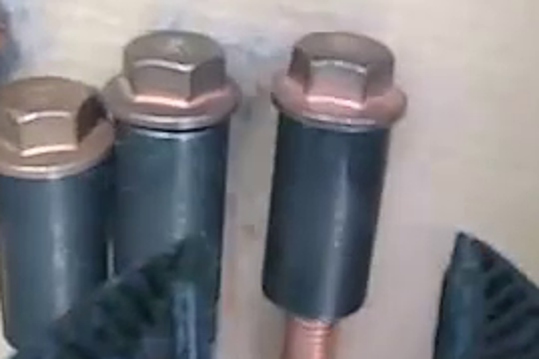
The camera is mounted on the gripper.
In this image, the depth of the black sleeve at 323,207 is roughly 0.14 m.
